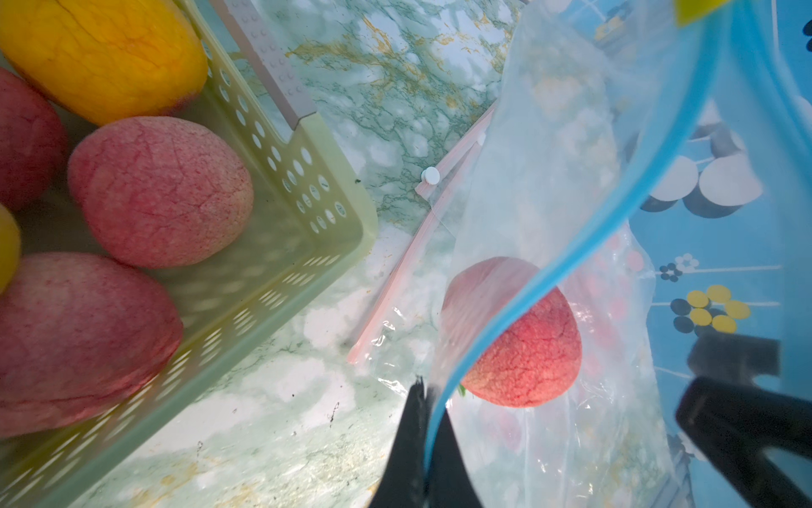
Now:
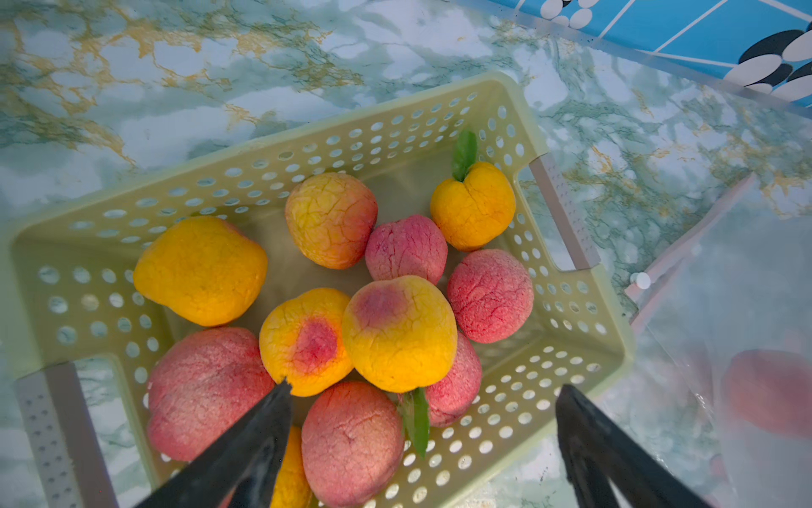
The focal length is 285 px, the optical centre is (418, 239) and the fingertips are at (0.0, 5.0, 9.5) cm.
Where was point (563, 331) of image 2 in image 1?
[323, 233]
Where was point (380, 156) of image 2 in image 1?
out of view
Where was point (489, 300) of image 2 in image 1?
[122, 186]
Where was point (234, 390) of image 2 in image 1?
out of view
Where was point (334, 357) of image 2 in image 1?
out of view
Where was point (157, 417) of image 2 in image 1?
out of view
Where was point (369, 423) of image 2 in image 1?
out of view
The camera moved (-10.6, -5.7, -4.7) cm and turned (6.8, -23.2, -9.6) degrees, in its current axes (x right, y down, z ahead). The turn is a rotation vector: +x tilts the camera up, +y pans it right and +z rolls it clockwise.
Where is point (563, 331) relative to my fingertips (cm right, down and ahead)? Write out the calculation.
Same point in image 1: (323, 233)
Lens distortion: small
Without the rotation = (323, 233) rotated by (-6.8, 23.2, 9.6) degrees = (441, 261)
Shift in x = 441 - 563 = -122 px
Pixels from centre = 441 - 418 = 23 px
Depth = (focal length × move right - pixels from centre × move ahead) / shift = (285 × (-10.6) - 23 × (-4.7)) / (-122) = (-3021 - (-108.1)) / (-122) = -2912.9 / (-122) = 23.9 cm
Right of the camera ≈ 12.1 cm
Down from the camera ≈ 7.2 cm
From the fingertips = (right, down, depth) - fingertips = (12.1, 7.2, 23.9) - (0.0, 5.0, 9.5) = (12.1, 2.2, 14.4) cm
If I closed now, would that point be between the fingertips? no
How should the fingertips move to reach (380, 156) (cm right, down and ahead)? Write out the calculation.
Same point in image 1: out of view, so can't triangulate
Depth by eye ≈ 23.8 cm
Right of the camera ≈ -3.2 cm
Down from the camera ≈ -6.5 cm
From the fingertips = (right, down, depth) - fingertips = (-3.2, -6.5, 23.8) - (0.0, 5.0, 9.5) = (-3.2, -11.5, 14.3) cm
If I closed now, would that point be between the fingertips? no
